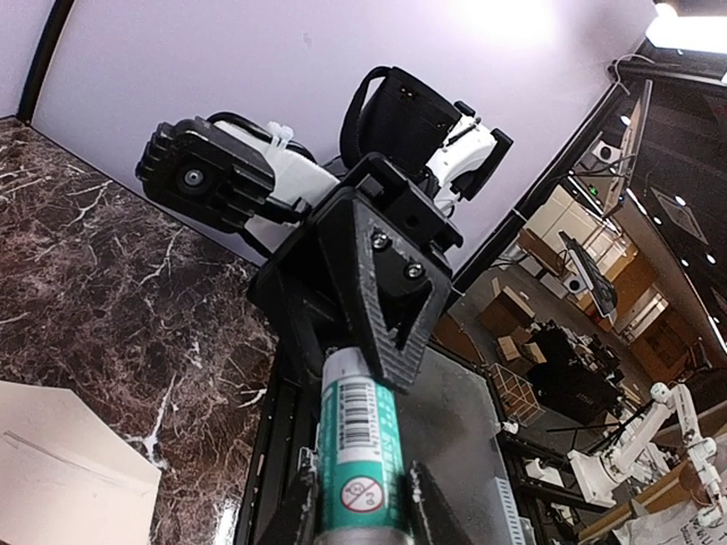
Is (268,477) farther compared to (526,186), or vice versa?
(526,186)

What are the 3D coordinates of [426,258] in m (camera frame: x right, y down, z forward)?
(0.033, -0.007, 0.175)

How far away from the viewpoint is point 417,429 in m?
0.617

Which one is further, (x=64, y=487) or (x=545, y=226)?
(x=545, y=226)

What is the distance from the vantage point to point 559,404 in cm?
309.8

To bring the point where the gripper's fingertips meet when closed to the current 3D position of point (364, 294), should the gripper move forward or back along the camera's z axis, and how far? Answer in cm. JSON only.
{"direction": "forward", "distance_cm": 4.0}

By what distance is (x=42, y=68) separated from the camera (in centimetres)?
55.9

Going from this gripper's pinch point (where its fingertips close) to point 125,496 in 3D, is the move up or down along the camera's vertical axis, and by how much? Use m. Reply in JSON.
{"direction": "down", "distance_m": 0.149}

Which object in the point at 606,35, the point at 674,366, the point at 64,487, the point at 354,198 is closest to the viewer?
the point at 354,198

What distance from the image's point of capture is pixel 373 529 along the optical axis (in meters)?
0.068

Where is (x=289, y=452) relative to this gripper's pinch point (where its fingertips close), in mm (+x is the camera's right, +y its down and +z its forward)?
(-82, 166, 351)

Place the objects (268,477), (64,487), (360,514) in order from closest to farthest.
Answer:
(360,514), (64,487), (268,477)

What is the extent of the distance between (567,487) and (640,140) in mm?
729

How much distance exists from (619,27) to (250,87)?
2.370 feet

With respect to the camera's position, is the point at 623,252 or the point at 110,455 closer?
the point at 110,455

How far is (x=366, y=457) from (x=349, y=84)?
653 millimetres

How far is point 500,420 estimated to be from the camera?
0.811 m

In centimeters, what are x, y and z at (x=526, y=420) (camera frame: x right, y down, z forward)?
(130.7, 111.0, 261.6)

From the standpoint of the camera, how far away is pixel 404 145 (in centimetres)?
22.8

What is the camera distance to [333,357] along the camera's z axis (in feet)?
0.413

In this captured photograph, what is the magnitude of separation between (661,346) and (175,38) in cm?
531.0

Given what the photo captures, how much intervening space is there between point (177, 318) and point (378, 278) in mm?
418

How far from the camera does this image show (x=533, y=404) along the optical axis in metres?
2.601

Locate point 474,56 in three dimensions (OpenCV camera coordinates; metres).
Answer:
(0.211, -0.381, 0.588)

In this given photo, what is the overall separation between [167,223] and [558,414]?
11.643 ft

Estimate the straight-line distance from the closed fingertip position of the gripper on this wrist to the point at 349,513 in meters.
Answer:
0.021

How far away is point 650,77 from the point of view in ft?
1.530
